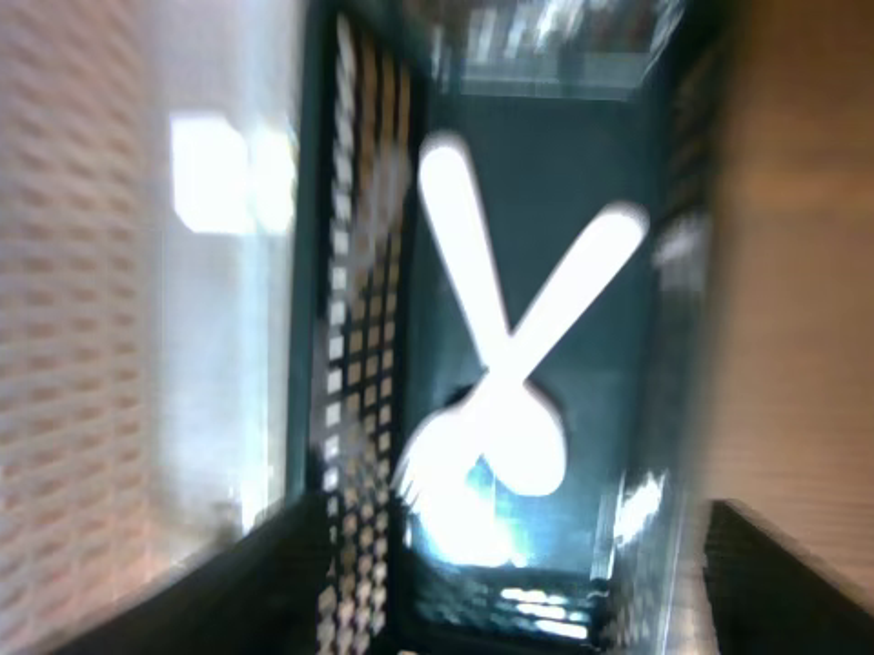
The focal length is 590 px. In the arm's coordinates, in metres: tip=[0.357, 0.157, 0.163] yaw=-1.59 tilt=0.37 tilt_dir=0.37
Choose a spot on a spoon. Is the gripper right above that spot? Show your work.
Spoon: at (528, 437)
Spot straight below the gripper: (572, 371)
Error right in the picture ~ -0.019 m
Error up in the picture ~ -0.030 m
Picture right, in the arm's axes = (cos(yaw), sin(yaw)) = (cos(-1.59), sin(-1.59)) = (-0.019, -1.000)
Picture up, in the arm's axes = (-sin(yaw), cos(yaw)) = (1.000, -0.019)
Move = error right * picture right + error up * picture up = -0.019 * (-0.019, -1.000) + (-0.030) * (1.000, -0.019) = (-0.030, 0.020) m
Goal = tip + move = (0.357, 0.157) + (-0.030, 0.020) = (0.327, 0.177) m
Distance to move = sqrt((-0.030)**2 + 0.020**2) = 0.036 m
Lined up (within 0.02 m)? 0.036 >= 0.02, so no
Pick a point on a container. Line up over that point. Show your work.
Container: at (357, 328)
Spot straight below the gripper: (572, 371)
Error right in the picture ~ -0.079 m
Error up in the picture ~ 0.022 m
Picture right, in the arm's axes = (cos(yaw), sin(yaw)) = (cos(-1.59), sin(-1.59)) = (-0.019, -1.000)
Picture up, in the arm's axes = (-sin(yaw), cos(yaw)) = (1.000, -0.019)
Move = error right * picture right + error up * picture up = -0.079 * (-0.019, -1.000) + 0.022 * (1.000, -0.019) = (0.024, 0.079) m
Goal = tip + move = (0.357, 0.157) + (0.024, 0.079) = (0.381, 0.236) m
Distance to move = sqrt(0.024**2 + 0.079**2) = 0.083 m
Lined up before the move (within 0.02 m)? 0.083 >= 0.02, so no
